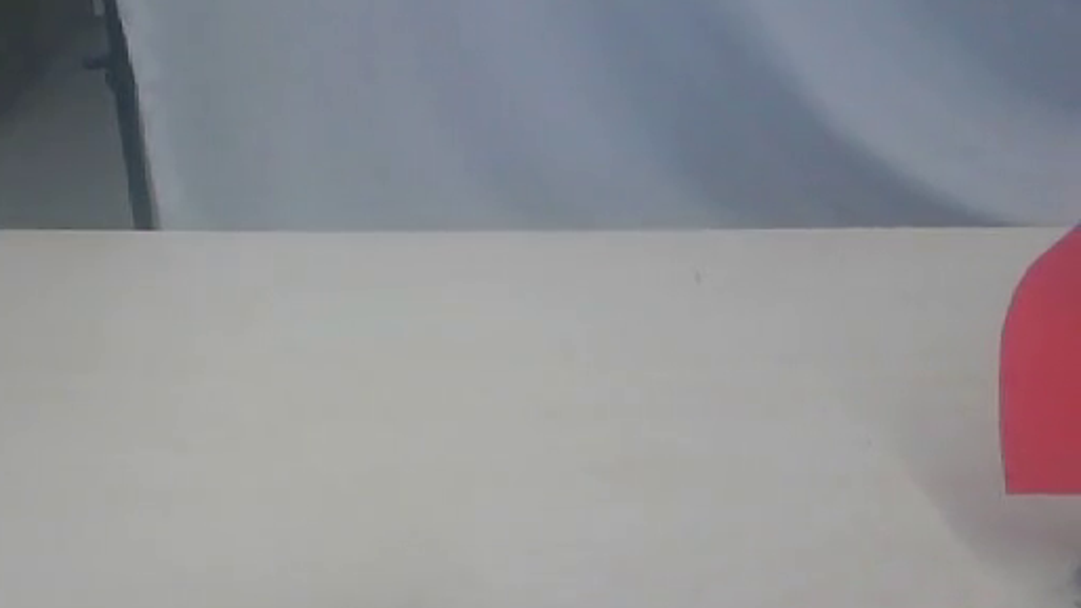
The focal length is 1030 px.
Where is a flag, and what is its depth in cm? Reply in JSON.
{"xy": [1052, 396], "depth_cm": 36.9}
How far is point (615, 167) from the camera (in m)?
0.892
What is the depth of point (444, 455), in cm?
46.3
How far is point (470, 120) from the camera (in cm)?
86.8
